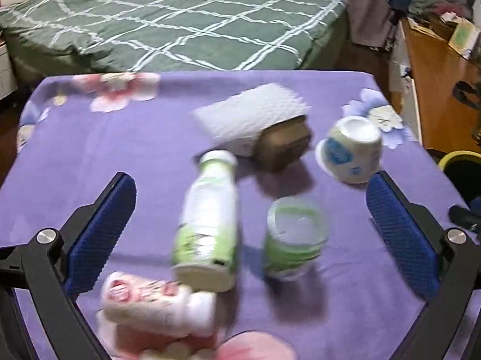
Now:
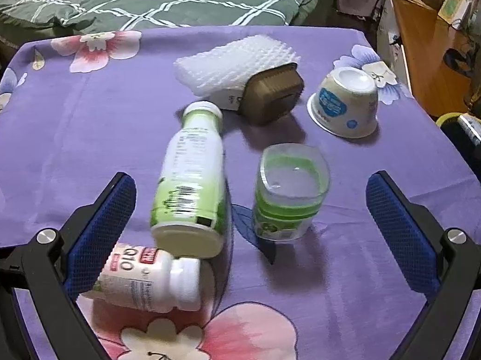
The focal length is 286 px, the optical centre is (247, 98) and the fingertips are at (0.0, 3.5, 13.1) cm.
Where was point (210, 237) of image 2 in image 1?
[224, 275]
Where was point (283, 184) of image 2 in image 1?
[289, 232]
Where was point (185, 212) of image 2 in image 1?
[202, 255]
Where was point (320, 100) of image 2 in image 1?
[328, 148]
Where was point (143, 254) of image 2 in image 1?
[165, 288]
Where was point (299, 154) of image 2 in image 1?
[305, 204]
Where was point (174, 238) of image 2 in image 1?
[192, 275]
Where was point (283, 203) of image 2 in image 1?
[288, 248]
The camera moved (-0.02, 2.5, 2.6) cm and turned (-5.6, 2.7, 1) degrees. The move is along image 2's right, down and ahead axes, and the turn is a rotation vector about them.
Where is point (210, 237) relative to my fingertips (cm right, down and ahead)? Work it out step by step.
Match in image 1: (224, 275)
Lens distortion: too large to triangulate
Estimated depth ≈ 16.7 cm
Right of the camera ≈ -2.3 cm
Down from the camera ≈ 8.9 cm
Offset = (right, down, depth) - fingertips = (-2.3, 8.9, 16.7) - (0.0, 3.5, 13.1) = (-2.3, 5.4, 3.6) cm
Between the fingers? no
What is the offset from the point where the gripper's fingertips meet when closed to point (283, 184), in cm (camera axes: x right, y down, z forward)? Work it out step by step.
Match in image 1: (289, 232)
Lens distortion: too large to triangulate
Estimated depth ≈ 17.8 cm
Right of the camera ≈ 2.3 cm
Down from the camera ≈ 5.6 cm
Offset = (right, down, depth) - fingertips = (2.3, 5.6, 17.8) - (0.0, 3.5, 13.1) = (2.3, 2.1, 4.7) cm
Between the fingers? no
